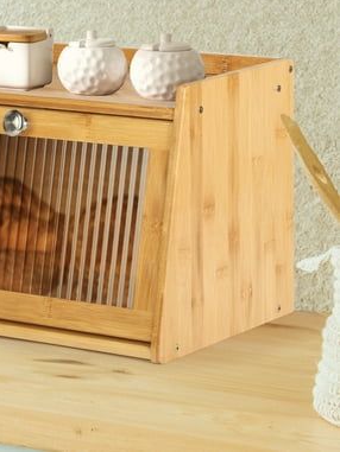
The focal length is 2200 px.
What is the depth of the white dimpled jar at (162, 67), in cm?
234.4
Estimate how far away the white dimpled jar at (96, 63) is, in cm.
237.5
